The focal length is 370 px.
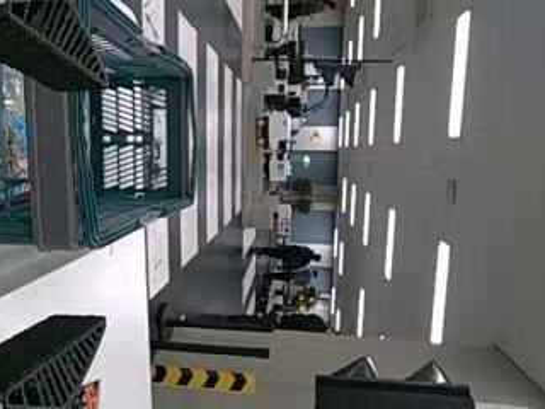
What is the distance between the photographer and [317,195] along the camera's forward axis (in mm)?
12216

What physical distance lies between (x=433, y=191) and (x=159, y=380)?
3.804 metres

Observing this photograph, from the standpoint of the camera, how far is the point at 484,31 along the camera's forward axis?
353.6 centimetres

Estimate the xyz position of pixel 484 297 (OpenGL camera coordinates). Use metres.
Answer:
(1.859, -0.819, -3.357)

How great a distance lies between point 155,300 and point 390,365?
1834 millimetres

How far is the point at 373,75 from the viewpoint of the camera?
8678 millimetres

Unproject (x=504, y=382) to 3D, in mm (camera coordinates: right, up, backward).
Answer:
(1591, -1225, -2628)

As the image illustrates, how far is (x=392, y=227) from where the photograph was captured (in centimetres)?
649.2

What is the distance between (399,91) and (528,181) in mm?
3913

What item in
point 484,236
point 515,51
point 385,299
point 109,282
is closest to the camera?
point 109,282

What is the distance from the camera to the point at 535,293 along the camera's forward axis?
267.2 centimetres

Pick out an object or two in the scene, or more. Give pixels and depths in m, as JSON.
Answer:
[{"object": "basket", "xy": [58, 171], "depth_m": 0.257}]

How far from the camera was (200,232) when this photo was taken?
3970 millimetres

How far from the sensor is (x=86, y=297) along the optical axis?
55.1cm

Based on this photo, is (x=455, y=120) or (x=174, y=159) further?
(x=455, y=120)

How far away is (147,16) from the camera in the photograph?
7.894ft

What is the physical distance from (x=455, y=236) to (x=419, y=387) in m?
2.596

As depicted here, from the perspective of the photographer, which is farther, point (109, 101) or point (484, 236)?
point (484, 236)
